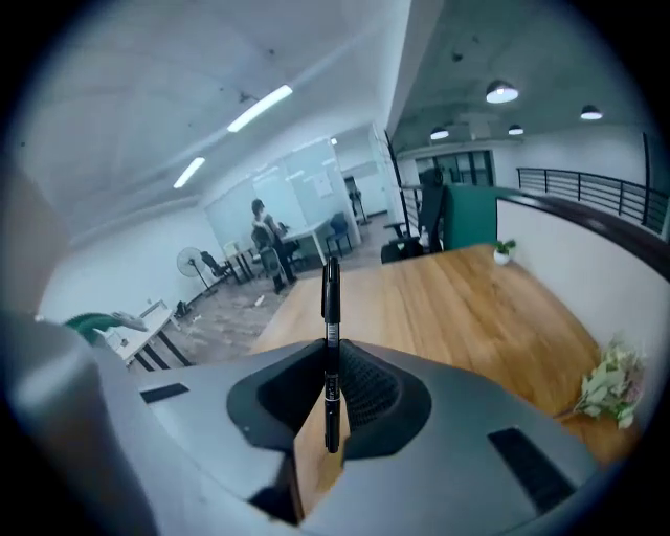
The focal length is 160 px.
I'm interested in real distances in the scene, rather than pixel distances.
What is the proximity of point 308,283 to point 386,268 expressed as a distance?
0.411 metres

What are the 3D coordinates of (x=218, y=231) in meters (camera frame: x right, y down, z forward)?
(-3.725, -1.064, 4.353)

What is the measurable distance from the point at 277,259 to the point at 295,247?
3.141 ft

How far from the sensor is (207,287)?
3.970 meters

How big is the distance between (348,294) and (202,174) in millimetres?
5556

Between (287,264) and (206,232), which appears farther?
(206,232)

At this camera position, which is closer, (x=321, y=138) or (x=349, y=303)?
(x=349, y=303)

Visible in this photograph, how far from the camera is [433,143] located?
3980 millimetres

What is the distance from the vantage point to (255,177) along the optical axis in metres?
3.367

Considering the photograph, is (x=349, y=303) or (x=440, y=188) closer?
(x=349, y=303)

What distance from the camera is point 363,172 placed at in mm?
5451

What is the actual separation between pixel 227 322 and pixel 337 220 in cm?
286.8

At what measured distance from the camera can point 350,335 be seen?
0.442 m

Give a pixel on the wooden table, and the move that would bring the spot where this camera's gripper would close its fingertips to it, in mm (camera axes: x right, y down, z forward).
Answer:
(472, 305), offset (404, 63, 254)

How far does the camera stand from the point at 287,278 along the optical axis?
2922mm

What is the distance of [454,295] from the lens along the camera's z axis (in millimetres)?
419

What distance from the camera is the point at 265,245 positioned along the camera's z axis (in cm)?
249.6

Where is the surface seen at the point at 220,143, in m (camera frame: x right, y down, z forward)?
(-2.894, -3.079, 2.892)
